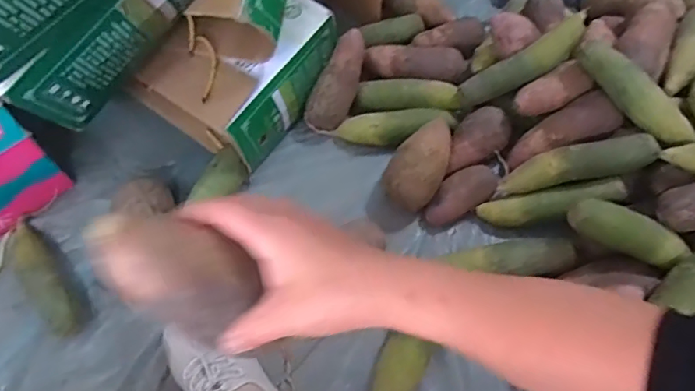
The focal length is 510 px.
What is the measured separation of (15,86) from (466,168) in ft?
1.980

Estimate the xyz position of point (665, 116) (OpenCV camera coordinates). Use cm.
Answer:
(44.3, -11.0, 71.8)

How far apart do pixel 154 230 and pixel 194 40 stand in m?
0.547

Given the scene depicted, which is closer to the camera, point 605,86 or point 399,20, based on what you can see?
point 605,86

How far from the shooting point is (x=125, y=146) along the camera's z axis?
862 mm

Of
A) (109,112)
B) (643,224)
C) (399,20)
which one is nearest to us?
(643,224)

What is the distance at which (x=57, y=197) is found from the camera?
2.649ft

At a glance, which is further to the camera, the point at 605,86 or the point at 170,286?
the point at 605,86

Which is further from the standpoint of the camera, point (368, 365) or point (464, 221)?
point (464, 221)

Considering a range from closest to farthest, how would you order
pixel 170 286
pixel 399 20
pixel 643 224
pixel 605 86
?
1. pixel 170 286
2. pixel 643 224
3. pixel 605 86
4. pixel 399 20

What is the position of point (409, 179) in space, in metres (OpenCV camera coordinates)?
(0.092, -0.024, 0.762)

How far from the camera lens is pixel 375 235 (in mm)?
751

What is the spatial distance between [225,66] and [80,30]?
0.767ft

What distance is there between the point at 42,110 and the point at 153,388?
38.5 centimetres

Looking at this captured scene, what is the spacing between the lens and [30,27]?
0.506 metres

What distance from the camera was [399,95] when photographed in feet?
2.820

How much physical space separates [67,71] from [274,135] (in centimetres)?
31.9

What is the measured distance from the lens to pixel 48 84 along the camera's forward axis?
585 mm

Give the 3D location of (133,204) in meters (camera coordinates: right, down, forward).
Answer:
(-0.296, 0.012, 0.713)

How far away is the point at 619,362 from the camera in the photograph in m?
0.271

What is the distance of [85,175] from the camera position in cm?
83.2

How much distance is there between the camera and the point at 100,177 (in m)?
0.847

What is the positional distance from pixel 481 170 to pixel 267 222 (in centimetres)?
55.5
